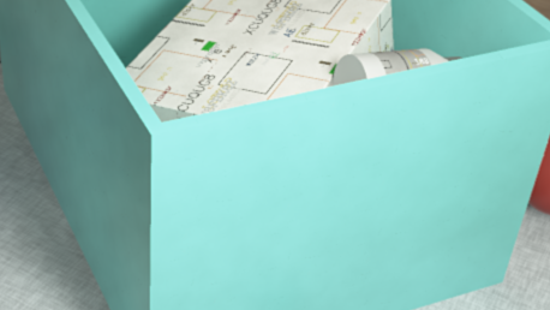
- the spot at pixel [256, 279] depth value: 67.0 cm
- the spot at pixel [417, 252] distance from the spot at pixel [513, 151]: 9.9 cm
- the spot at pixel [513, 151] depth value: 71.4 cm
- the spot at pixel [516, 297] z distance from camera: 79.6 cm
- viewer distance to the spot at pixel [417, 252]: 73.4 cm
